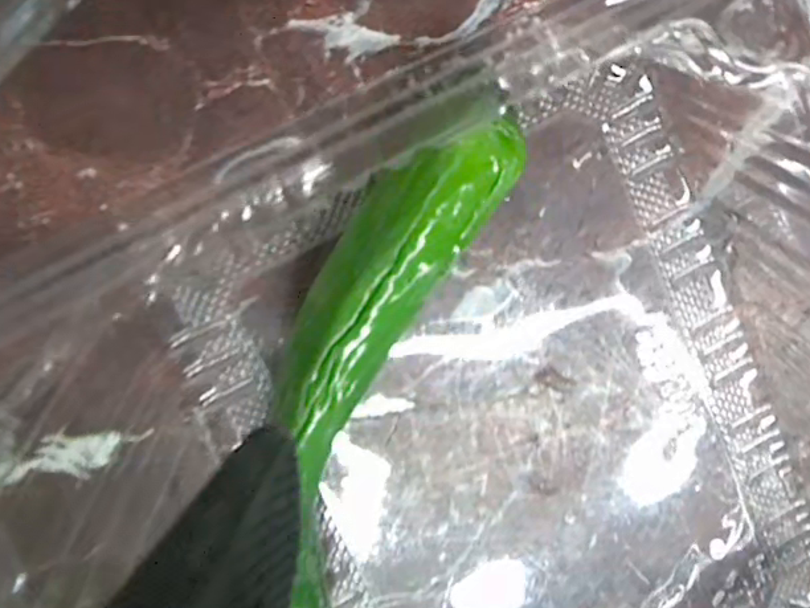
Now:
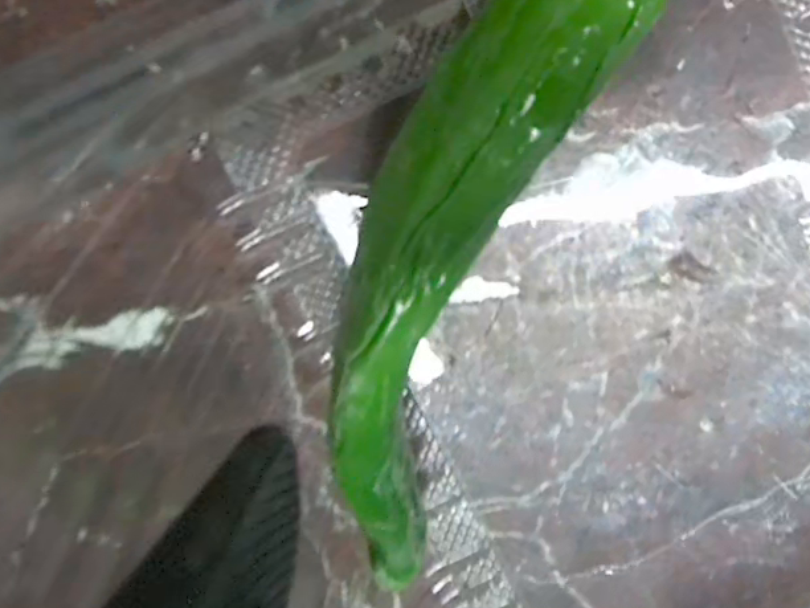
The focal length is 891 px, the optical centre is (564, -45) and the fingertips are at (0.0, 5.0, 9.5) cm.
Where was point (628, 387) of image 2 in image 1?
[504, 487]
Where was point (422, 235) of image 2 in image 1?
[337, 355]
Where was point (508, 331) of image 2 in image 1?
[404, 440]
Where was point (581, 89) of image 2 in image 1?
[459, 236]
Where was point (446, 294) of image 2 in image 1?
[352, 410]
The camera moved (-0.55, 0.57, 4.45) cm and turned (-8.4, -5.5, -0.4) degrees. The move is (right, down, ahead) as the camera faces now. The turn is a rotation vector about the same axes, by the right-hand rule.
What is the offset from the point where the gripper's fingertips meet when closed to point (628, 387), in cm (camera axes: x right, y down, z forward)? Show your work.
In image 1: (504, 487)
Lens distortion: small, but non-square pixels can throw off triangulation
Depth by eye ≈ 14.6 cm
Right of the camera ≈ 1.0 cm
Down from the camera ≈ 6.6 cm
From the fingertips = (right, down, depth) - fingertips = (1.0, 6.6, 14.6) - (0.0, 5.0, 9.5) = (1.0, 1.6, 5.1) cm
If I closed now, would that point be between the fingertips? no
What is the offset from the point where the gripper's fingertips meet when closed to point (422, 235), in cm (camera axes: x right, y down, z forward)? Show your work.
In image 1: (337, 355)
Lens distortion: small, but non-square pixels can throw off triangulation
Depth by eye ≈ 11.9 cm
Right of the camera ≈ -1.9 cm
Down from the camera ≈ 3.5 cm
From the fingertips = (right, down, depth) - fingertips = (-1.9, 3.5, 11.9) - (0.0, 5.0, 9.5) = (-1.9, -1.5, 2.4) cm
If I closed now, would that point be between the fingertips? no
